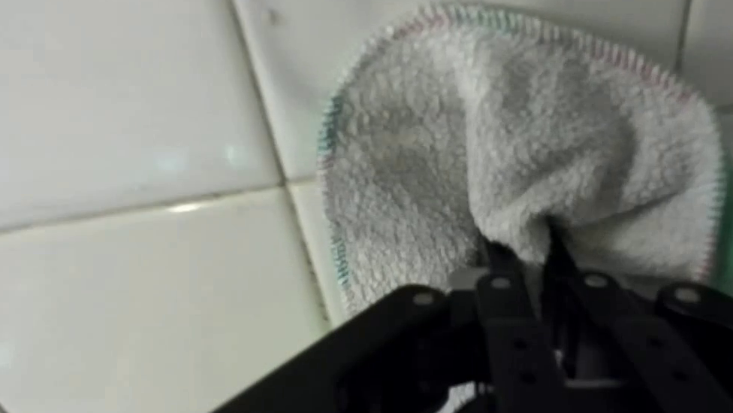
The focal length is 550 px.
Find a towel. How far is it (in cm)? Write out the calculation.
Location: (509, 126)
Edge pixels: (319, 163), (721, 140)
Size in pixels = √((721 − 319)² + (163 − 140)²) = 403 px
True size ≈ 10.8 cm
Distance = focal length × true size / size in pixels = 550 × 10.8 / 403 = 14.7 cm
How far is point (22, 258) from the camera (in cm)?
15.1
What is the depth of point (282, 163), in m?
0.146
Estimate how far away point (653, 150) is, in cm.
14.9
